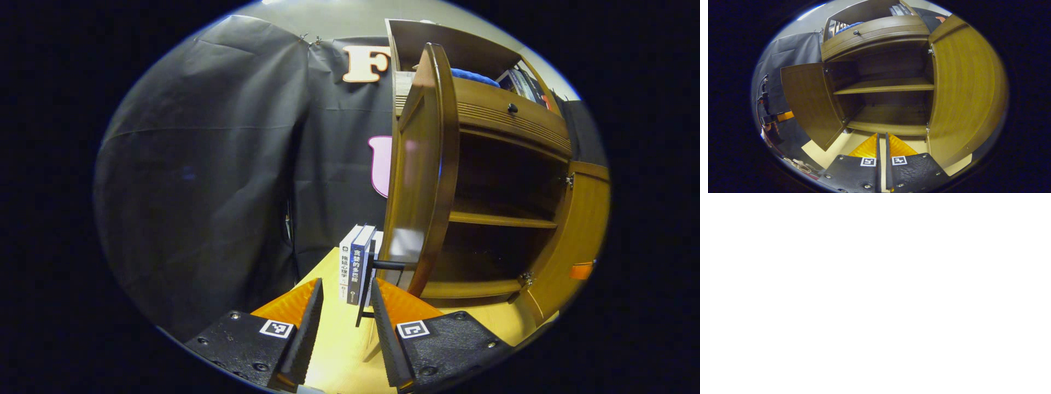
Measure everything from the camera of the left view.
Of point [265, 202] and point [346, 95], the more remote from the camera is point [346, 95].
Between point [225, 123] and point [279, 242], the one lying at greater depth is point [279, 242].
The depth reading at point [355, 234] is 19.8 in.
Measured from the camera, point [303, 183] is 27.5 in away.
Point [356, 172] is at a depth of 29.1 in.
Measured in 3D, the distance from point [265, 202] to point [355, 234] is 11.8 in.
